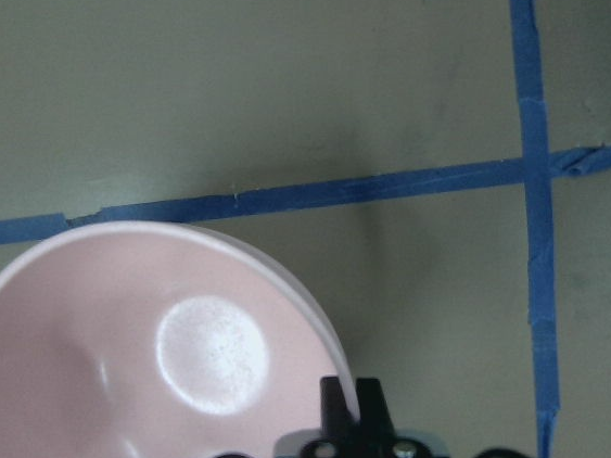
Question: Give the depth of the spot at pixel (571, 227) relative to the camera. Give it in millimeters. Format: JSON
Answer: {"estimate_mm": 194}

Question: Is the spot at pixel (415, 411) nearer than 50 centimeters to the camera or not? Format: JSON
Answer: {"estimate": true}

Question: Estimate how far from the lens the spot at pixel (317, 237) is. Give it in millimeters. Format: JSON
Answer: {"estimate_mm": 200}

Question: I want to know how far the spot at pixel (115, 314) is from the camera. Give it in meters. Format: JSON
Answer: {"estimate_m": 0.187}

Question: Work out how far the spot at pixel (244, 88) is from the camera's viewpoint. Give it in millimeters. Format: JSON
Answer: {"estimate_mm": 193}

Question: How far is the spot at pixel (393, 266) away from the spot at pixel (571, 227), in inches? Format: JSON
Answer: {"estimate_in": 2.8}

